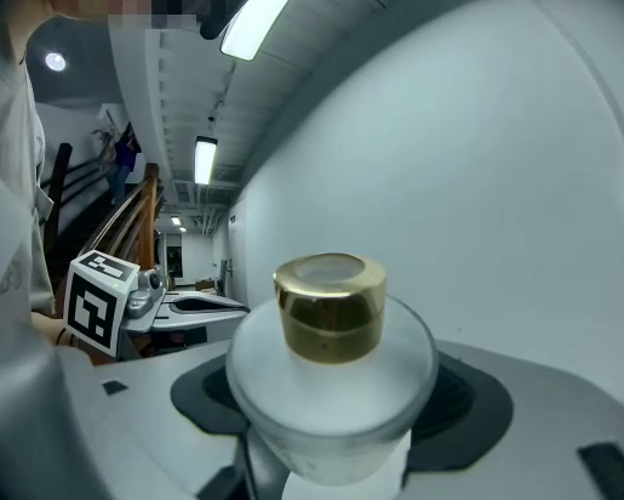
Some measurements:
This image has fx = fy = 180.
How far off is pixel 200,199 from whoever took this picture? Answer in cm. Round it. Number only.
304
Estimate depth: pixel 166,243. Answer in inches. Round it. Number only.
156
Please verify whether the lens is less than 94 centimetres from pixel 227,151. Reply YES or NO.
NO.
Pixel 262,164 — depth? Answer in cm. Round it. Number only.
178
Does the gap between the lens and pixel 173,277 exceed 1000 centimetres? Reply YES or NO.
NO.
